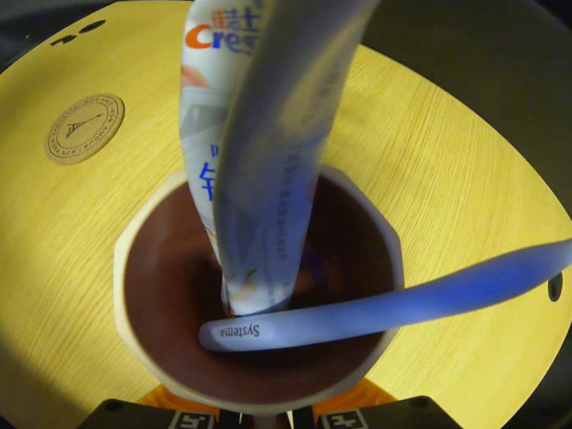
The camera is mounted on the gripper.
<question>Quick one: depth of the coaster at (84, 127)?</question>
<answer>About 18.3 cm from the camera.</answer>
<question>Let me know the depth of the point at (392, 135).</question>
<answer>21.8 cm or so.</answer>
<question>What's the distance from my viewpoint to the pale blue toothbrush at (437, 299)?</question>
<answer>The depth is 4.4 cm.</answer>
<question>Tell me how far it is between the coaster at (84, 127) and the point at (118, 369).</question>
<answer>Looks like 24.0 cm.</answer>
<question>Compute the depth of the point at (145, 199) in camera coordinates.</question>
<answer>Close to 17.2 cm.</answer>
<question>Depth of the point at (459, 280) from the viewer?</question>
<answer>I'd say 4.3 cm.</answer>
